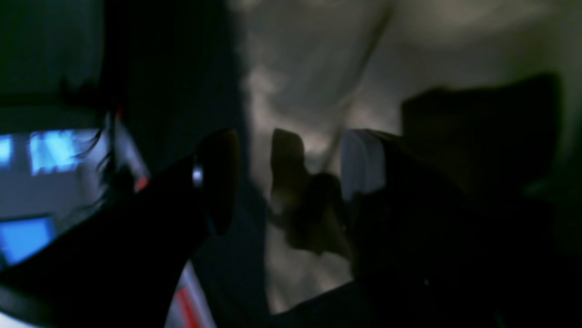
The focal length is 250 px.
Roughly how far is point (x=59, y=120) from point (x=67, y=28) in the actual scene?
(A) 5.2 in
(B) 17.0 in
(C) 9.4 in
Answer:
(C) 9.4 in
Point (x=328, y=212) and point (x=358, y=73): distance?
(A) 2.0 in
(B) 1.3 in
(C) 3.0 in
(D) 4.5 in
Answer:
(C) 3.0 in
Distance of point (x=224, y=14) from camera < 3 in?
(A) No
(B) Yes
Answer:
(A) No
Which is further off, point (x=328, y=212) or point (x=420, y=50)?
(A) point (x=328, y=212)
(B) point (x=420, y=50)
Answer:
(A) point (x=328, y=212)
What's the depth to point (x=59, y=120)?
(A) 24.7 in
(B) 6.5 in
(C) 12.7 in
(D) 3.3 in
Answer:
(A) 24.7 in
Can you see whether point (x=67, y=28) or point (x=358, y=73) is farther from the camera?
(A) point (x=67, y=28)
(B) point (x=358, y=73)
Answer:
(A) point (x=67, y=28)
